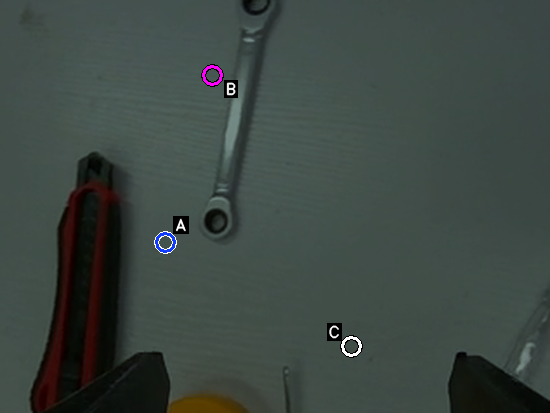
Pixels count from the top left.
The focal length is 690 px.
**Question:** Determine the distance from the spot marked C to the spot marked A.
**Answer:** Best guess: 0.114 metres.

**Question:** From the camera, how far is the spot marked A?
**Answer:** Looks like 0.371 metres.

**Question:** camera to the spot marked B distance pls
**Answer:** 0.378 metres or so.

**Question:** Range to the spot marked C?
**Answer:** It's roughly 0.342 metres from the lens.

